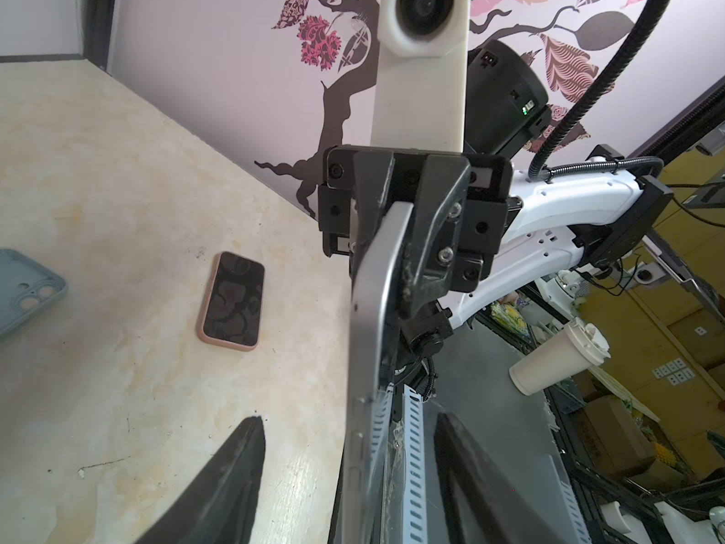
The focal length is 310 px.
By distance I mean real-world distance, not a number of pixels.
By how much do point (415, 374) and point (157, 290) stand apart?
423 millimetres

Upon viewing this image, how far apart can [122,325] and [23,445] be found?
11.8 cm

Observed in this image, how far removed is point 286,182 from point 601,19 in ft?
2.123

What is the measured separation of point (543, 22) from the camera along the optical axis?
0.517 meters

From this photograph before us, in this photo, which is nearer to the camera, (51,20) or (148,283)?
(148,283)

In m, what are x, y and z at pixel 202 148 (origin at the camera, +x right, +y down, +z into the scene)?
(-0.330, -0.238, 0.604)

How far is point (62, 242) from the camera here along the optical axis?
0.341 metres

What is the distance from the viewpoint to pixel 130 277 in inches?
14.34

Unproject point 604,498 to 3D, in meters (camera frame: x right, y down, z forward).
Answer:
(0.493, 0.432, 0.671)

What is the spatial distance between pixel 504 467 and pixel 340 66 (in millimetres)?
748

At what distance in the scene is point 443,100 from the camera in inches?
5.62

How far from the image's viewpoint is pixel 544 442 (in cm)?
67.1

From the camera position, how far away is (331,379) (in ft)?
1.486

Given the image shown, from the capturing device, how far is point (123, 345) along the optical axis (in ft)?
1.040

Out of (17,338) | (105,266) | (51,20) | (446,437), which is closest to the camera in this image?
(446,437)

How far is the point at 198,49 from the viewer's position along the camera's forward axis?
596 millimetres

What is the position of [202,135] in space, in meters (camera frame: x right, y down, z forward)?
(-0.377, -0.301, 0.689)

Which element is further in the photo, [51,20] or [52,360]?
[51,20]

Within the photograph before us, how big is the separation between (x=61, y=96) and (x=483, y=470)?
72.8 centimetres

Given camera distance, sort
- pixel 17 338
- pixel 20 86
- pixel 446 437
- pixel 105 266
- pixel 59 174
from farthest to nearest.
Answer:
pixel 20 86 > pixel 59 174 > pixel 105 266 > pixel 17 338 > pixel 446 437

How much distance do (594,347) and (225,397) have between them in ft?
2.245

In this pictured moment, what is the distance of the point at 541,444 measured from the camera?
659mm

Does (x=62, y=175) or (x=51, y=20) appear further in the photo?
(x=51, y=20)
